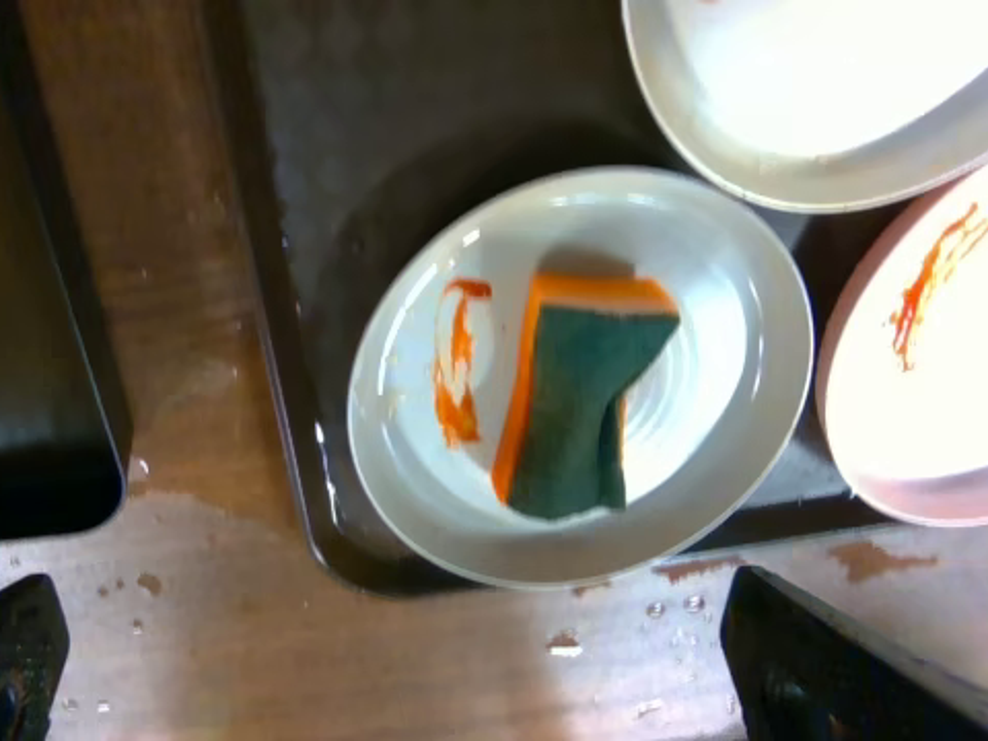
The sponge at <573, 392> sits 6.7 in from the gripper's fingertips.
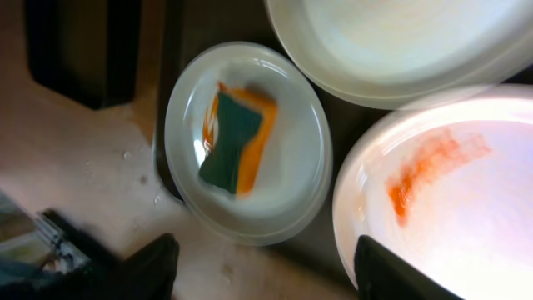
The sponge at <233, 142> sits 6.2 in from the gripper's fingertips.
